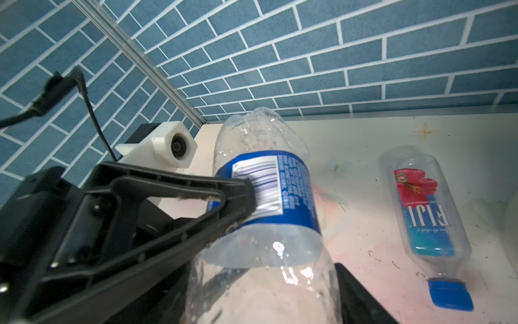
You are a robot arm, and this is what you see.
Q: Scanning the image from right to left, would you reach the blue cap near (448, 292) before or after the gripper?
1. after
2. before
A: 2
Q: In a nearest-first ordering of the red flower label near (416, 187) and the blue label near (278, 173) by distance from the camera, would placing the blue label near (278, 173) first be correct or wrong?
1. wrong
2. correct
A: 2
Q: If the blue label near (278, 173) and the red flower label near (416, 187) were lined up directly in front of the lens without changing how far each is from it, which would stay fully visible, the blue label near (278, 173) or the red flower label near (416, 187)?
1. the red flower label
2. the blue label
A: 2
Q: In a horizontally flipped copy of this photo, which side of the blue cap near (448, 292) would the blue label near (278, 173) be on: left or right?
1. right
2. left
A: 1
Q: A tool is carried from the red flower label near (416, 187) straight over to the blue label near (278, 173). Does it head right or left in the picture?
1. right
2. left
A: 2
Q: Sliding a ruler held flat across the picture from its bottom edge upward, which of the red flower label near (416, 187) or the blue cap near (448, 292) does the ruler reach first?
1. the red flower label
2. the blue cap
A: 2
